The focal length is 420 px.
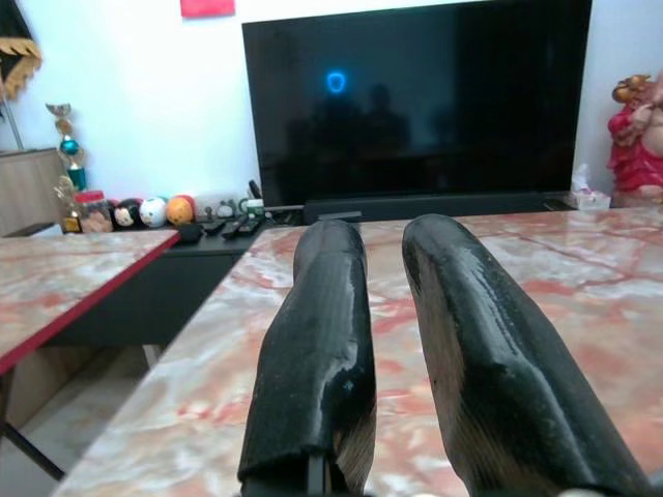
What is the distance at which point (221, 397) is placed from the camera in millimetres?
391

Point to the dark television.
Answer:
(414, 105)

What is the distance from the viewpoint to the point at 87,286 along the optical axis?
2.263 ft

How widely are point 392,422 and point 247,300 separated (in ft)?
0.99

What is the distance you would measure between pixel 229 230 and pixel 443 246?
4.604 ft

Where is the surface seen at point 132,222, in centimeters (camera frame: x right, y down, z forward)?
(-75.9, -7.6, 160.2)

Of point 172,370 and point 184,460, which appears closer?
point 184,460

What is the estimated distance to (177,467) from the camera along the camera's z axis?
0.32 m

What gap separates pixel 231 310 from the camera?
559mm

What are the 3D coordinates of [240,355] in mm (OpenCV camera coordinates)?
(-96, 124, 453)

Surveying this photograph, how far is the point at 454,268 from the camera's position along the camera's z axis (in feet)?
0.24

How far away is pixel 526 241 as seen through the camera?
27.46 inches

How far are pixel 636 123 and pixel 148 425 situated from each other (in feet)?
4.93

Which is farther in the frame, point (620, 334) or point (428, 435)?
point (620, 334)

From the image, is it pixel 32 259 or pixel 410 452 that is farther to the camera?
pixel 32 259

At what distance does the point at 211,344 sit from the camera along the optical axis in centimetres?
48.1

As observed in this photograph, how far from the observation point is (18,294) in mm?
681

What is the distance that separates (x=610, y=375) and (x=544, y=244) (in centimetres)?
35.0
